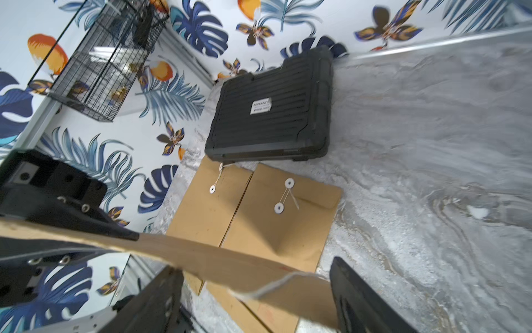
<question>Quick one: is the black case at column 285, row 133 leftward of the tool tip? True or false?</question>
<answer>False.</answer>
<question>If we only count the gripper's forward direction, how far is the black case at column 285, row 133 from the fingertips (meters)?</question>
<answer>0.361 meters in the pointing direction.</answer>
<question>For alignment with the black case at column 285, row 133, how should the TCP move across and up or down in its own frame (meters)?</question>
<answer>The gripper should go 0.062 meters right and 0.051 meters down.</answer>
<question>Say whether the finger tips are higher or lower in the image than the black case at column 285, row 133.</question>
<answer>In the image, the finger tips appear lower than the black case at column 285, row 133.</answer>
